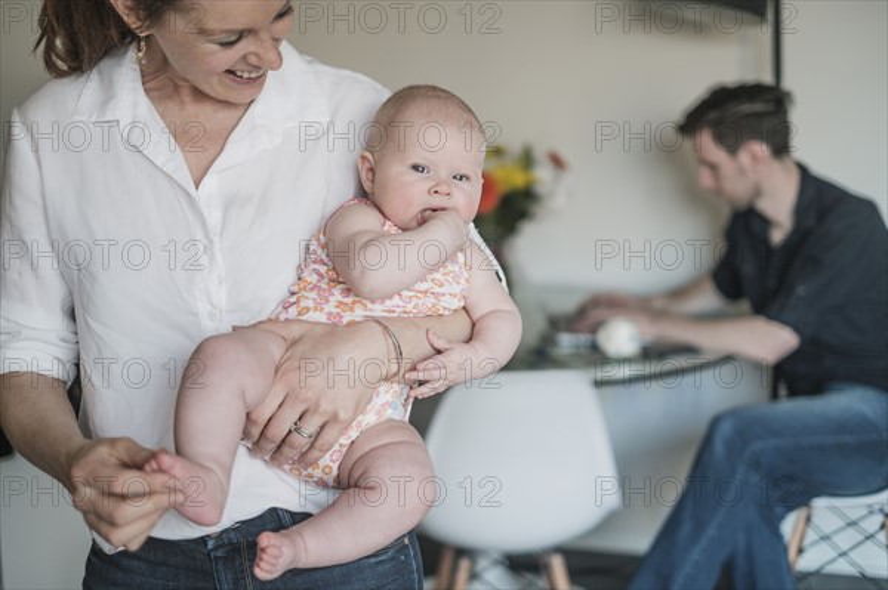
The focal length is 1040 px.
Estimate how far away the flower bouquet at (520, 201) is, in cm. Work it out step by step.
Endpoints: (497, 144), (497, 259)
Physical size ≈ 35.1 cm
Size in the image = 259 - 144 = 115 px
Depth = focal length × physical size / size in the image = 1040 × 35.1 / 115 = 317.4 cm
